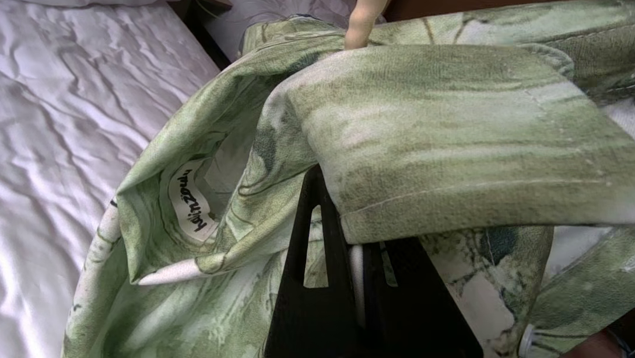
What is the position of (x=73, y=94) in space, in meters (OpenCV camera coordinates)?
(-0.394, -0.135, 0.601)

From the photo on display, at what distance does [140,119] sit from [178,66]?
26.0cm

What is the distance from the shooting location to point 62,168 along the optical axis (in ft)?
1.600

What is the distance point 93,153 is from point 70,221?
131mm

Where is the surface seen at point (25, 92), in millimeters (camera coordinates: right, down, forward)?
(-432, -128, 549)

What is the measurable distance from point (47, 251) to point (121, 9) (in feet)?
2.415

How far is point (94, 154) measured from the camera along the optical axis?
1.758ft

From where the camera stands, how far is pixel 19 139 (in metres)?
0.484

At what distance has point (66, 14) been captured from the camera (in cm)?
75.8

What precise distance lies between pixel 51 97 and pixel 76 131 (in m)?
0.081

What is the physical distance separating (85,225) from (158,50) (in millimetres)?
548

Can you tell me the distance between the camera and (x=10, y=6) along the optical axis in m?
0.681

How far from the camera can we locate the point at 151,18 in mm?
967

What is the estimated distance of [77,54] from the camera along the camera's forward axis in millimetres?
686

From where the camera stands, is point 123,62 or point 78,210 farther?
point 123,62

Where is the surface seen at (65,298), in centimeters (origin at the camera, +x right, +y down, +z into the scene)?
(-25.7, 12.2, 37.4)

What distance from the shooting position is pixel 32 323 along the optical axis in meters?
0.342

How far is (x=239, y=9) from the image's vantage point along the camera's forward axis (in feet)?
5.176

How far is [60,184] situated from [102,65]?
1.081 feet

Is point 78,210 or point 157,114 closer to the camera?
point 78,210
